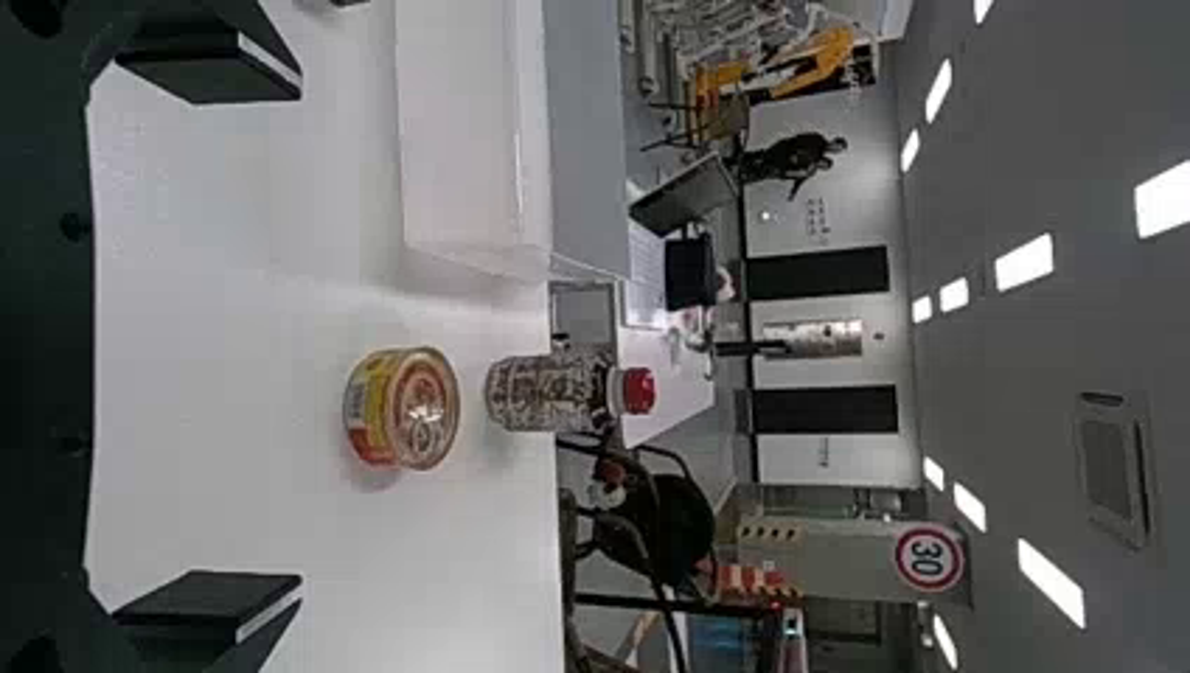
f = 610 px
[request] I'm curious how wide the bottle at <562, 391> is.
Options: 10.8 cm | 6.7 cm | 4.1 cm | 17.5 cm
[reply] 6.7 cm
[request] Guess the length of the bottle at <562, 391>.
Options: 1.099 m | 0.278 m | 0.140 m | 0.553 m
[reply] 0.140 m
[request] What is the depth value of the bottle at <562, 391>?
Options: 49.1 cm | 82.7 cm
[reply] 49.1 cm
